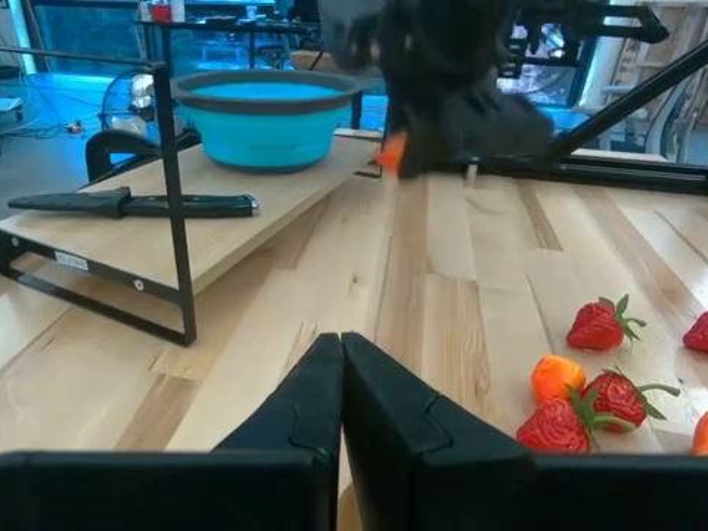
Estimate the distance from the fingertips to the knife. Report lengths in cm. Number only. Answer: 33.5
Do we move right or left to line up with the fruit at x=599, y=331? Answer: right
What's the along-axis gap between the gripper tips and the fruit at x=599, y=331 in cm? Number only. Answer: 19.8
